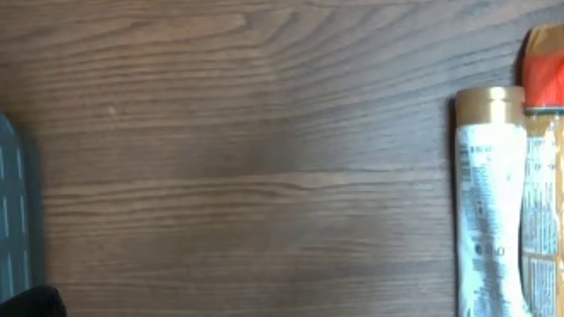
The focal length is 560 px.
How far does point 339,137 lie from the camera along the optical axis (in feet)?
1.35

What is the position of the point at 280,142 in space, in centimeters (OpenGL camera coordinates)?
(0.0, 1.2, -41.9)

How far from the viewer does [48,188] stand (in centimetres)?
44.3

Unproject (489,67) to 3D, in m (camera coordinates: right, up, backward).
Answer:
(0.157, 0.069, -0.399)

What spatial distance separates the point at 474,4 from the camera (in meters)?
0.40

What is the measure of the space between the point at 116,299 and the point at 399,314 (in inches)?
8.23

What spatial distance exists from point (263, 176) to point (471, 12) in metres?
0.20

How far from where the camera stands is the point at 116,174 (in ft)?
1.43

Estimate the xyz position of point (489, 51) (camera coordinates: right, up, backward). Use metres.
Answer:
(0.157, 0.080, -0.399)

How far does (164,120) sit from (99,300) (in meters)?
0.14

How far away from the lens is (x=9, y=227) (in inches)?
15.05

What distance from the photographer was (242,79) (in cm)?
42.4

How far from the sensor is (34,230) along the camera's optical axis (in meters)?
0.43

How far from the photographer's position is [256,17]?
42.4cm

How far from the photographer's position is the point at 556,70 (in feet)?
1.16

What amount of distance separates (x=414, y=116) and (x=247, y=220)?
0.480 ft

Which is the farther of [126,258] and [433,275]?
[126,258]

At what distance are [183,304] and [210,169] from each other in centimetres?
10.1

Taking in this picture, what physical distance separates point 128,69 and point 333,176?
0.18 m

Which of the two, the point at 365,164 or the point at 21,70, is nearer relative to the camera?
the point at 365,164
